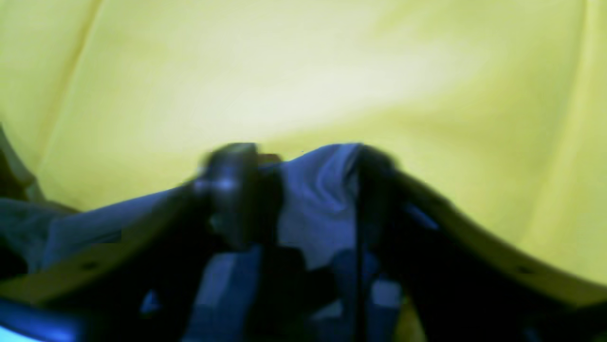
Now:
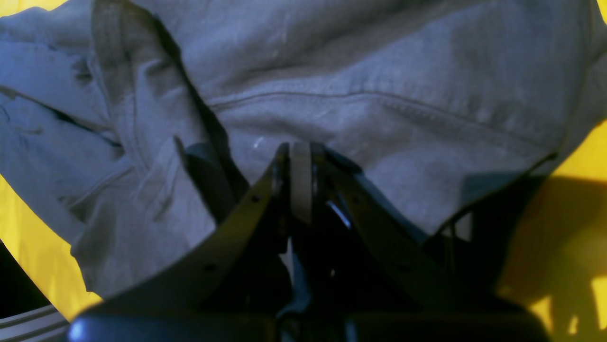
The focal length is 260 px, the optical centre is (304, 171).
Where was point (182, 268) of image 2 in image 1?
on the gripper
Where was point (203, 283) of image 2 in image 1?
on the gripper
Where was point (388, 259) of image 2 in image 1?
on the gripper
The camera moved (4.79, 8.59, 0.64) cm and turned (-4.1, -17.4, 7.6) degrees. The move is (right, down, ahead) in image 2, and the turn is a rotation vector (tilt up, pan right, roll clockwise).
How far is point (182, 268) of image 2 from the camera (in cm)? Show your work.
In image 1: it moves with the camera, so can't triangulate
Estimated depth: about 5.6 cm
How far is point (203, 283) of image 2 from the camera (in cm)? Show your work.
In image 1: it moves with the camera, so can't triangulate
Estimated depth: about 5.2 cm
